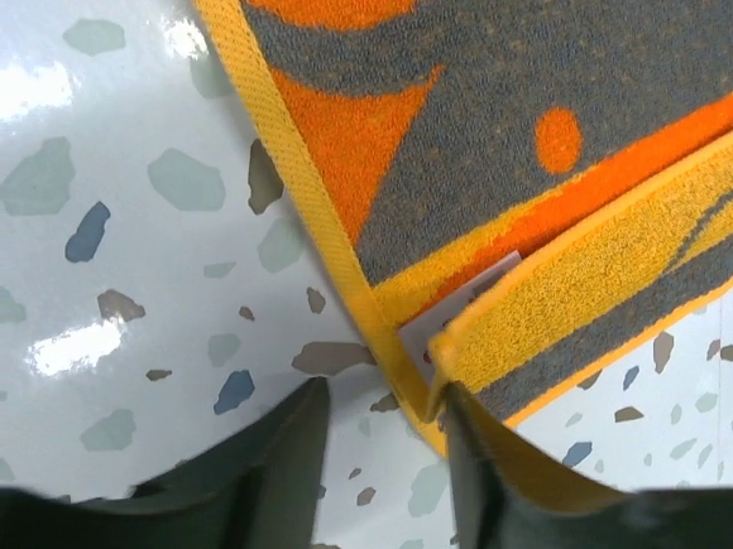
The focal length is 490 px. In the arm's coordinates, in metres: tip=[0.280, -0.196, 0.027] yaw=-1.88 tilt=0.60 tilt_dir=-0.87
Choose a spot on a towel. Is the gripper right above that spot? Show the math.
Towel: at (442, 135)
Where the gripper would land: (370, 365)
Gap right in the picture ≈ 0.020 m
Gap up in the picture ≈ 0.072 m
Picture right, in the arm's axes = (cos(yaw), sin(yaw)) = (cos(-1.88), sin(-1.88)) = (-0.304, -0.953)
Picture up, in the arm's axes = (-sin(yaw), cos(yaw)) = (0.953, -0.304)
Move = gap right × picture right + gap up × picture up = 0.020 × (-0.304, -0.953) + 0.072 × (0.953, -0.304) = (0.063, -0.041) m
New position = tip + move = (0.280, -0.196) + (0.063, -0.041) = (0.343, -0.237) m
Length of the move = √(0.063² + (-0.041)²) = 0.075 m
Lined up (within 0.02 m)? 0.075 ≥ 0.02, so no
